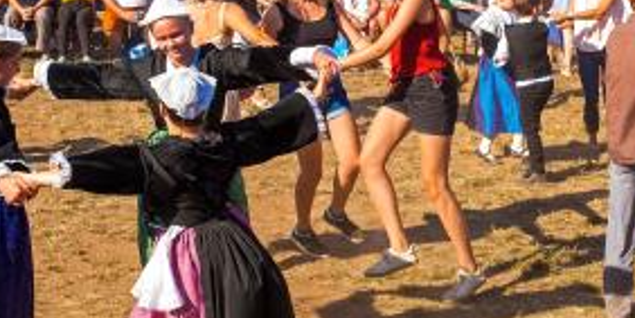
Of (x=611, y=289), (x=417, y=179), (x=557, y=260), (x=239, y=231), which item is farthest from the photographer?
(x=417, y=179)

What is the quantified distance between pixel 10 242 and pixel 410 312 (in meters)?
2.66

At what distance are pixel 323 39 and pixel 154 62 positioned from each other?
227 centimetres

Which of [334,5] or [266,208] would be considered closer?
[334,5]

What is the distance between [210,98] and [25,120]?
29.1 ft

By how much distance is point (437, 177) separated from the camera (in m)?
7.87

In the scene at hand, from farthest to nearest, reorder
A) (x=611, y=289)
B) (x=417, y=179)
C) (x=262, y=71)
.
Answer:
(x=417, y=179) > (x=611, y=289) > (x=262, y=71)

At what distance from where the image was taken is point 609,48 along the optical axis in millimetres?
7644

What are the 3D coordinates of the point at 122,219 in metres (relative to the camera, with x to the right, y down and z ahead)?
(-1.30, 0.40, 10.16)

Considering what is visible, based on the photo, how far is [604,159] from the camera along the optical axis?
12.2 meters

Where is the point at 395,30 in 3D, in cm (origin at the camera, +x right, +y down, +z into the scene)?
(40, -66, 779)

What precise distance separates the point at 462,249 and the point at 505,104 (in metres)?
3.61

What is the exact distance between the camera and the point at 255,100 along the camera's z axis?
14.3m

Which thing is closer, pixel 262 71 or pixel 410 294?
pixel 262 71

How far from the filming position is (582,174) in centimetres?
1161

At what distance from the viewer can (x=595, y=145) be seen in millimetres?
12465

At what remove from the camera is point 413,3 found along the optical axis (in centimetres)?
778

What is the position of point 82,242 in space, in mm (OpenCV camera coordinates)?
(-1473, 520, 9578)

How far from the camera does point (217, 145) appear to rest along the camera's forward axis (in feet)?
17.9

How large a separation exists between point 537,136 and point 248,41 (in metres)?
4.00

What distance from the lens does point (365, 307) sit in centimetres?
816

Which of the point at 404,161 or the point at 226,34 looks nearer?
the point at 226,34

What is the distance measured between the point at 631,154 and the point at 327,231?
2837 mm
